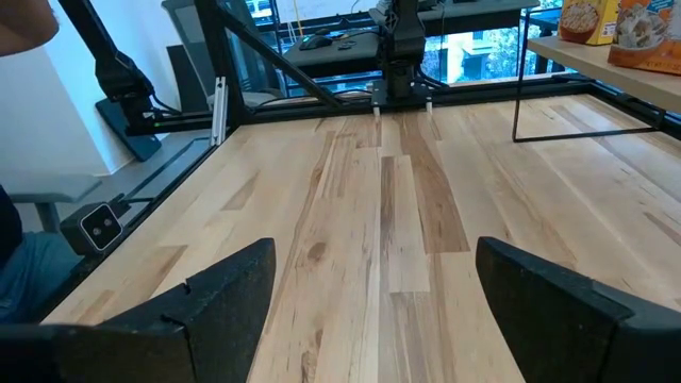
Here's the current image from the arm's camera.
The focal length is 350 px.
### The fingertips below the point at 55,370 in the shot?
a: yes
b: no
b: no

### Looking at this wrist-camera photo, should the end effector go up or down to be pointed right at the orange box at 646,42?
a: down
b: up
b: up

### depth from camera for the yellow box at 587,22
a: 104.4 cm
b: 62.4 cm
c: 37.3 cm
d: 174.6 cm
c: 37.3 cm

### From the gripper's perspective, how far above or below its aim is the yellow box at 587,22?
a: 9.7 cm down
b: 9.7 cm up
b: 9.7 cm up

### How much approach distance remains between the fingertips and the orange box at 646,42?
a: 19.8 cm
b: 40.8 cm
a: 19.8 cm

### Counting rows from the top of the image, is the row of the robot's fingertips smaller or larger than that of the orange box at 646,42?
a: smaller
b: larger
b: larger

